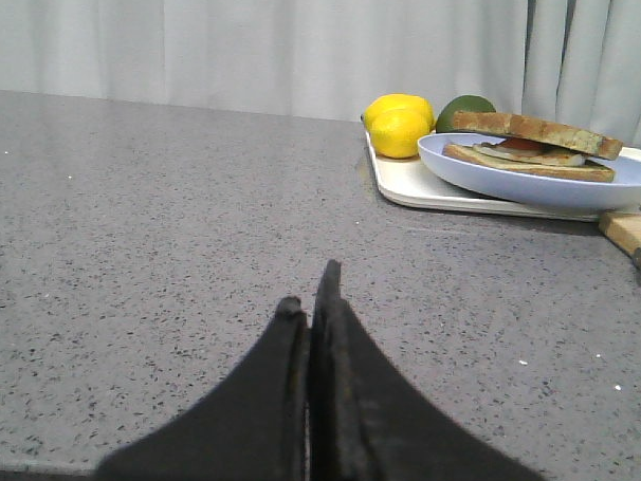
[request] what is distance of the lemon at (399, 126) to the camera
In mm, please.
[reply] 564 millimetres
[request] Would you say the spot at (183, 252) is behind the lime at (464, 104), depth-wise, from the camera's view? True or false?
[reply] False
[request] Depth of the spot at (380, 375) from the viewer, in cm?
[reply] 8.7 centimetres
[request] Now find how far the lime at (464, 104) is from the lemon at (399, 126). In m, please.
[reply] 0.113 metres
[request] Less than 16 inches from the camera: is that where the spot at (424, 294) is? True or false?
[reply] True
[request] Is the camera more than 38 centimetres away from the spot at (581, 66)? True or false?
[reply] True
